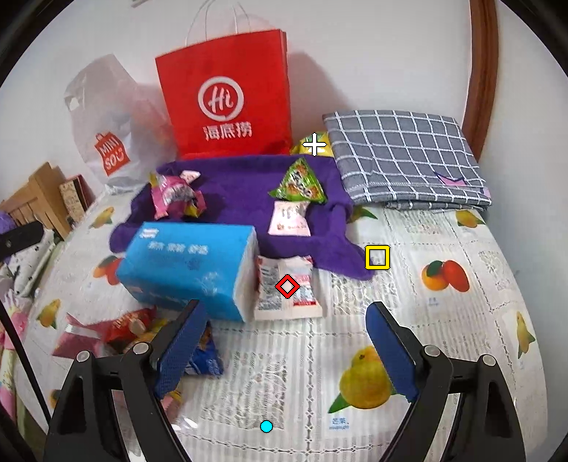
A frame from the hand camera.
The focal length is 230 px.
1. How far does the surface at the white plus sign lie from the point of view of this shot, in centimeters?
~40.4 centimeters
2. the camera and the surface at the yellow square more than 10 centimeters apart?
yes
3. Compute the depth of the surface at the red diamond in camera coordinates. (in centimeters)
~22.3 centimeters
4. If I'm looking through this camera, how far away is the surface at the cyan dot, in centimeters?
~13.8 centimeters
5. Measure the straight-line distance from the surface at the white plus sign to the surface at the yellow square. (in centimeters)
~25.0 centimeters
